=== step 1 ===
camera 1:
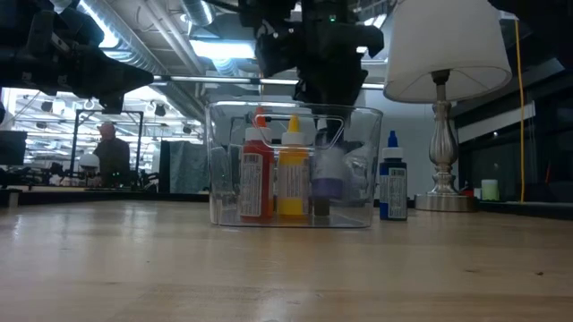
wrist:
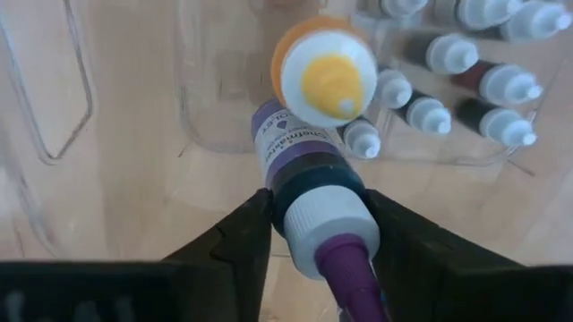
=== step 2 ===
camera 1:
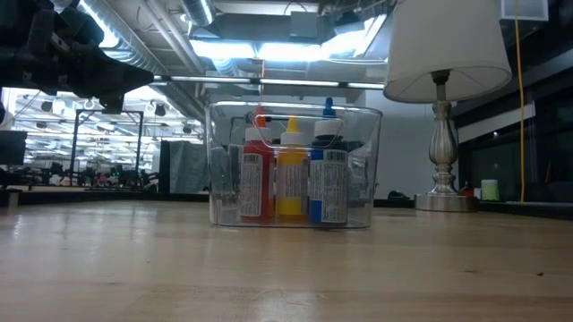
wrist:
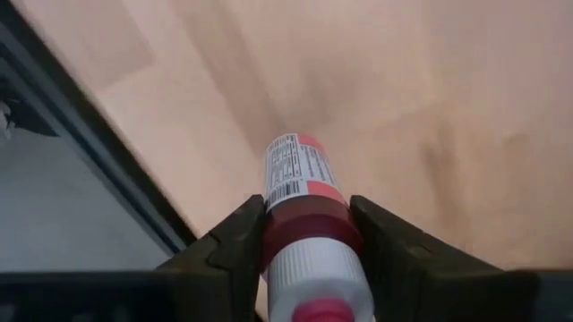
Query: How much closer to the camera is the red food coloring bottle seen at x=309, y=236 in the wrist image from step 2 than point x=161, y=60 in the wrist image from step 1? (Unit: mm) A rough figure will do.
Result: 87 millimeters
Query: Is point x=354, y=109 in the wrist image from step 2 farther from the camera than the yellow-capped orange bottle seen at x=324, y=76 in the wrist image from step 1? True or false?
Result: true
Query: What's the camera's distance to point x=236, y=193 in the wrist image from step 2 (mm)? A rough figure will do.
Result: ~201 millimeters
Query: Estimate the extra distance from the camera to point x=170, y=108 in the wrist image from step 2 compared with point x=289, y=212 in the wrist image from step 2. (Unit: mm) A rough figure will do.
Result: ~85 millimeters
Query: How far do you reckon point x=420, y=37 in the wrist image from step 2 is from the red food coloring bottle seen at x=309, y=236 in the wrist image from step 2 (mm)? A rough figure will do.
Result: ~132 millimeters
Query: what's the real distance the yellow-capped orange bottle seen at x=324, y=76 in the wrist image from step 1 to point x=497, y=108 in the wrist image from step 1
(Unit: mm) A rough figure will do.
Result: ~132 millimeters
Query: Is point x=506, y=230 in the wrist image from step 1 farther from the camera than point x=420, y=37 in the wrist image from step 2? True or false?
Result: true
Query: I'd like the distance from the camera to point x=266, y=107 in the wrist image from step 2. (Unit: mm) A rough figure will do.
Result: ~173 millimeters
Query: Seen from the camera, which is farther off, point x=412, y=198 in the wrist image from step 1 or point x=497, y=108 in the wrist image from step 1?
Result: point x=412, y=198 in the wrist image from step 1
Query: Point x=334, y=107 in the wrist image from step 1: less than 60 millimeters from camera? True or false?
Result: false
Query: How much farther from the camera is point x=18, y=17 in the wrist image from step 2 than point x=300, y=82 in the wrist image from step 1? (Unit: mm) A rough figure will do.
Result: 67 millimeters
